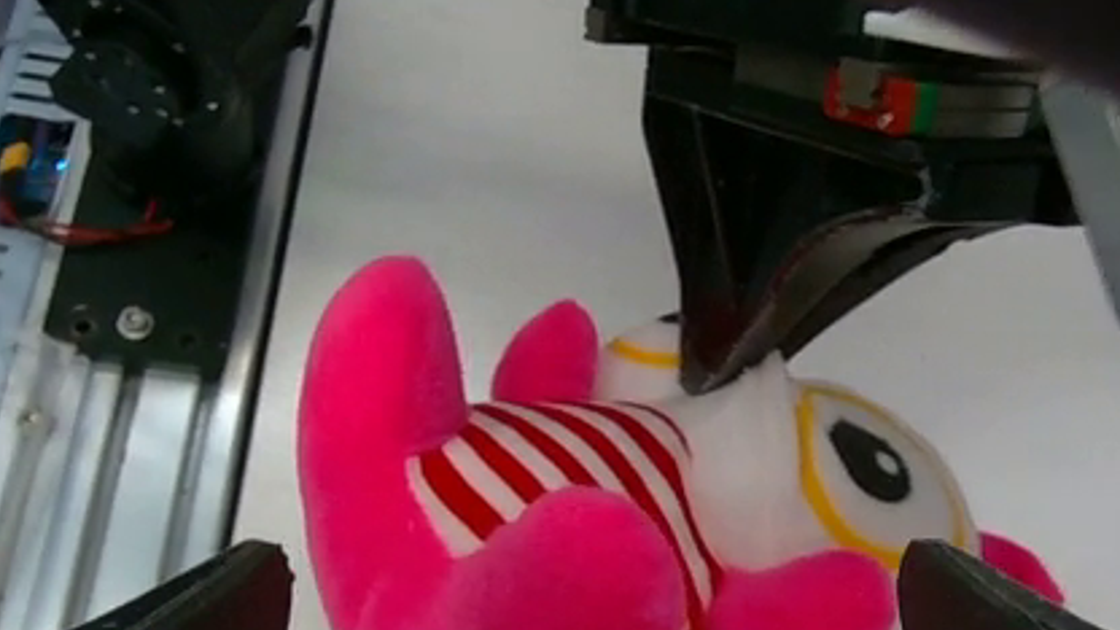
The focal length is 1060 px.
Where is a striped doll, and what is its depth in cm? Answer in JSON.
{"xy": [599, 550], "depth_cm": 17.3}
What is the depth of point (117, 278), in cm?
42.7
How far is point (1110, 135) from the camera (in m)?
0.14
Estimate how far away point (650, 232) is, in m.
0.50
